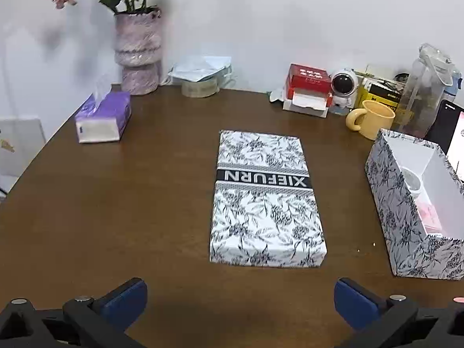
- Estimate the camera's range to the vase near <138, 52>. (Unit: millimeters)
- Its depth is about 637 mm.
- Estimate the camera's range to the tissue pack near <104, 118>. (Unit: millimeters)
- Its depth is about 531 mm.
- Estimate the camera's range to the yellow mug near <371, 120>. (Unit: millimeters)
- Its depth is about 659 mm.
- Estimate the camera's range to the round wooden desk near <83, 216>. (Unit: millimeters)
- Its depth is about 428 mm.
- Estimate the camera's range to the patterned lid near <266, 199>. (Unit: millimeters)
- Its depth is about 442 mm.
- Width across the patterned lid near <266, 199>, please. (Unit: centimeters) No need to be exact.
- Something like 16 cm.
